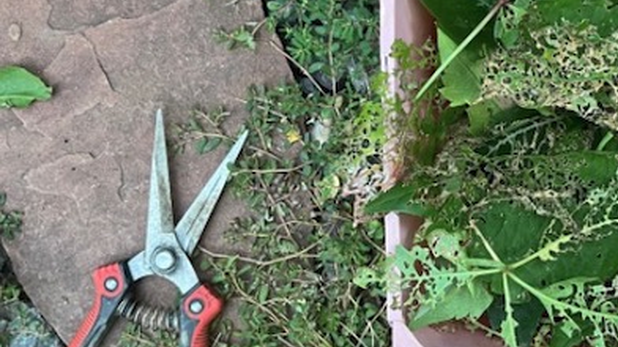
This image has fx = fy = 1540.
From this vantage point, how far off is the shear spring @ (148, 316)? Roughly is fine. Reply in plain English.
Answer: From the viewpoint of this photo, the shear spring @ (148, 316) is 873 mm away.
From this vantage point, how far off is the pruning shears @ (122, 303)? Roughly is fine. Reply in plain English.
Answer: From the viewpoint of this photo, the pruning shears @ (122, 303) is 872 mm away.
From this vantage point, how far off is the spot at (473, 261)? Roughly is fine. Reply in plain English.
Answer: From the viewpoint of this photo, the spot at (473, 261) is 635 mm away.
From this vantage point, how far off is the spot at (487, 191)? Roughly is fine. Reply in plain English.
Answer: From the viewpoint of this photo, the spot at (487, 191) is 663 mm away.
